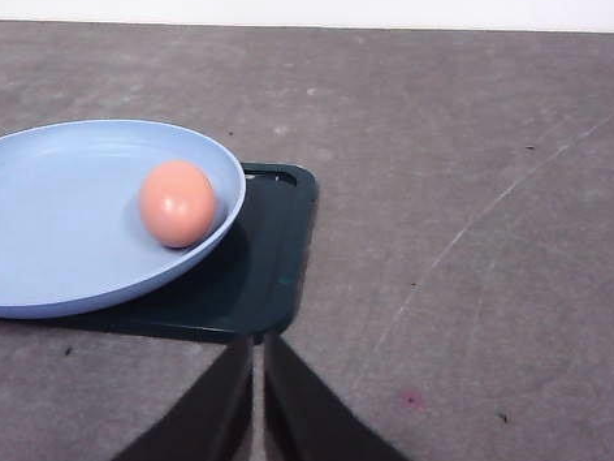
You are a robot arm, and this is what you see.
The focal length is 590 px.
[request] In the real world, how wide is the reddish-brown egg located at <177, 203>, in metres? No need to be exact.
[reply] 0.04 metres
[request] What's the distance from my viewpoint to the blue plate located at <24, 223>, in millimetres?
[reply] 364 millimetres
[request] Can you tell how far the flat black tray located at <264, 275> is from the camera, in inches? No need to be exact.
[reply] 13 inches
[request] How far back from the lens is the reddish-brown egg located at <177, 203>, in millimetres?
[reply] 316 millimetres
